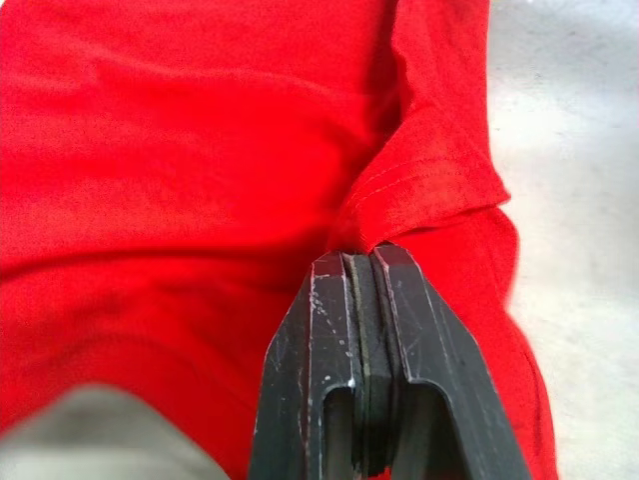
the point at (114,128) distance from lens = 15.7 cm.
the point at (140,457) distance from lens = 11.9 cm.
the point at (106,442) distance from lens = 12.0 cm.
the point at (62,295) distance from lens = 12.8 cm.
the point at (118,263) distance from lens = 13.3 cm.
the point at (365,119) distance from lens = 15.7 cm.
